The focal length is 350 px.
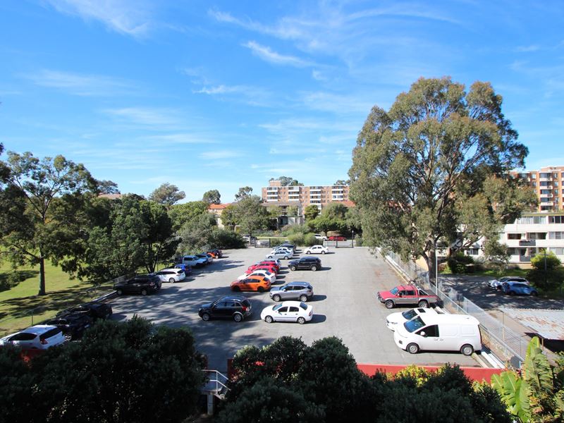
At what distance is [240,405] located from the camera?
18.3 ft

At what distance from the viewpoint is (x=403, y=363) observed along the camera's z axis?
1501 cm

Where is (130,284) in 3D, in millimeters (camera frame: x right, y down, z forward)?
(-11673, 5632, 27250)

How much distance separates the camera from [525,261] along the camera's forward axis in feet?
150

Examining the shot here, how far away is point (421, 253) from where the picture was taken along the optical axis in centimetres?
2567

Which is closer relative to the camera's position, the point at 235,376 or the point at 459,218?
the point at 235,376

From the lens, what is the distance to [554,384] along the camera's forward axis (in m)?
8.15

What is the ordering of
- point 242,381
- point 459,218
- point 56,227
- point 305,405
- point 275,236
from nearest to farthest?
point 305,405
point 242,381
point 459,218
point 56,227
point 275,236

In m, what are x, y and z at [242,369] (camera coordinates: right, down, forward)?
(-0.84, 3.38, 7.58)

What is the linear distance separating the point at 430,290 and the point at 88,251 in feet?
94.6

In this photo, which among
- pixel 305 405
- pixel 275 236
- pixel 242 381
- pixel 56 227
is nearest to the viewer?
pixel 305 405

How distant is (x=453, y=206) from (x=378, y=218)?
5.49 m

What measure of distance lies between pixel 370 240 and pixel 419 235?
3880mm

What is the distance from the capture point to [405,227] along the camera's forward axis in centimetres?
2578

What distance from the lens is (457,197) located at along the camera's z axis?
84.2ft

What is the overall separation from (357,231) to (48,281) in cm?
5728

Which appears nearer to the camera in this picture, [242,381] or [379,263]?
[242,381]

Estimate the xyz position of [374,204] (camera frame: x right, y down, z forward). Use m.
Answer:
(6.81, -0.50, 26.14)

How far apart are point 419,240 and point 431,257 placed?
3.52 meters

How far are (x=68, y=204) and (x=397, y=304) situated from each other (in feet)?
95.5

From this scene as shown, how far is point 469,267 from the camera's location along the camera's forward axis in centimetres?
4075

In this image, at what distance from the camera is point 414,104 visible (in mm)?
26797

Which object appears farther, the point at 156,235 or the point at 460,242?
the point at 156,235
